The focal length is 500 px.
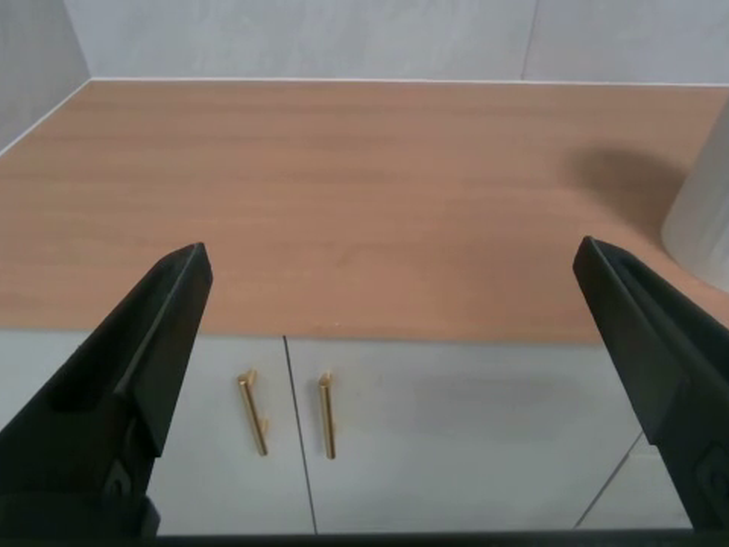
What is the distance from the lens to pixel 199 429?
58.2cm

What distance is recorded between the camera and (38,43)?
0.758m

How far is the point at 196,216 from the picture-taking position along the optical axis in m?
0.560

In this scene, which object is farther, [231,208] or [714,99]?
[714,99]

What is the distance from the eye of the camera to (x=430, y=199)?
1.972ft

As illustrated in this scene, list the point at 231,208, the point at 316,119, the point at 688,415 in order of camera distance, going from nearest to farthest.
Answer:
the point at 688,415, the point at 231,208, the point at 316,119

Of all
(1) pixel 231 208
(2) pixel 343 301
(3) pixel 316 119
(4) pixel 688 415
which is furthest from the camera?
(3) pixel 316 119

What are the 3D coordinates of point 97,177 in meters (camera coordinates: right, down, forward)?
(-0.344, -0.124, 0.626)

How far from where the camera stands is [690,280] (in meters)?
0.493

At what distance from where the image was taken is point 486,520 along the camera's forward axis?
780 millimetres

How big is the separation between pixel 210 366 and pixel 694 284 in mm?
491

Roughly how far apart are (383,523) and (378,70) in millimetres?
783

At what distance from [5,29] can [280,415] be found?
67.5 centimetres

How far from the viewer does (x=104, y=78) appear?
904mm

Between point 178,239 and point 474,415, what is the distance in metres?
0.379

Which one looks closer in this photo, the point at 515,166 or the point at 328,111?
the point at 515,166

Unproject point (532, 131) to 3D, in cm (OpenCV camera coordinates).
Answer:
(25.8, -22.0, 76.5)

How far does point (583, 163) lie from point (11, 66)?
0.835 metres

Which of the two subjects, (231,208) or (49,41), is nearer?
(231,208)

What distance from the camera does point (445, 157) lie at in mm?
689

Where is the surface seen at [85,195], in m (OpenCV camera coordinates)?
(-0.342, -0.096, 0.594)

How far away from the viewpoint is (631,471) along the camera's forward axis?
657 mm

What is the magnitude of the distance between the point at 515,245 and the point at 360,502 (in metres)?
0.465
